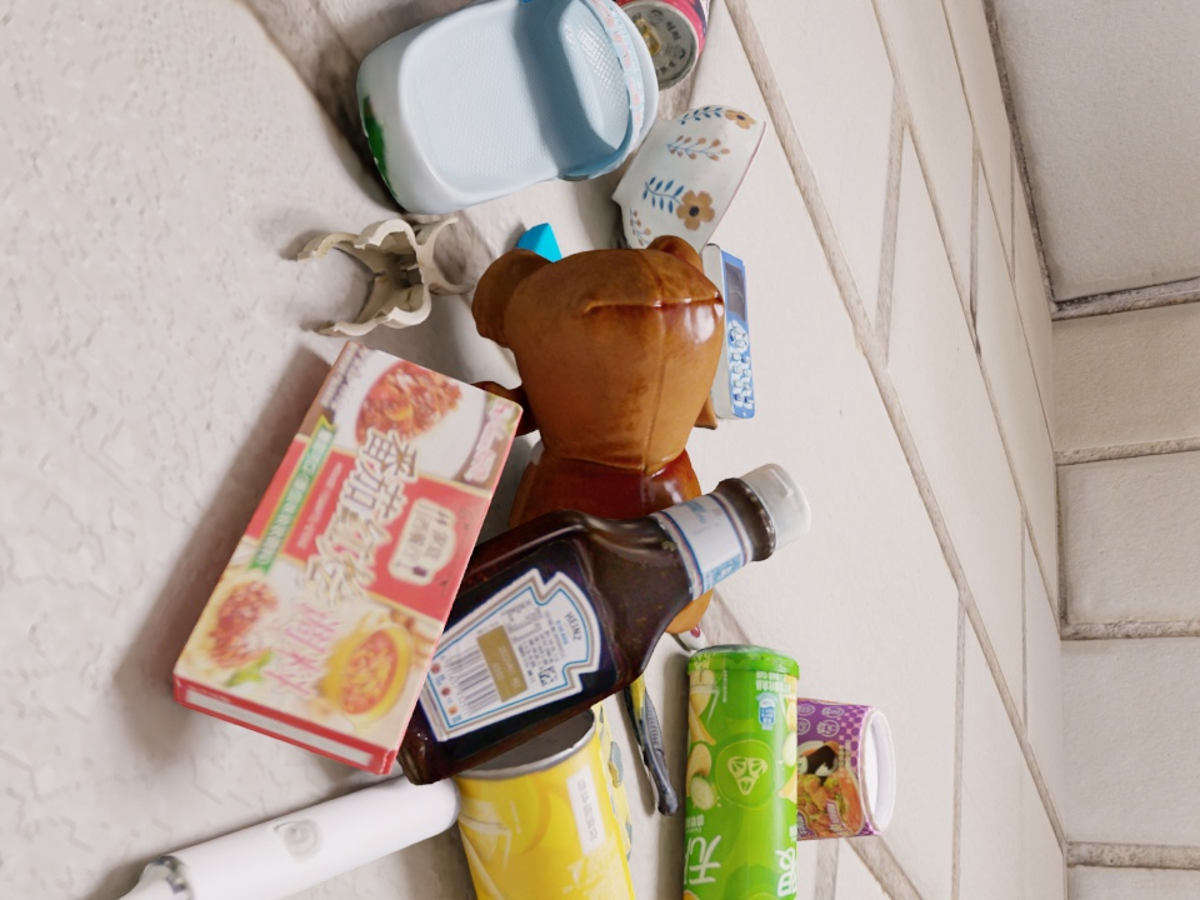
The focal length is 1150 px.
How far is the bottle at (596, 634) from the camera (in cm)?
46.7
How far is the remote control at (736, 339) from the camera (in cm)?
82.9
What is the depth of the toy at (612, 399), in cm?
53.7
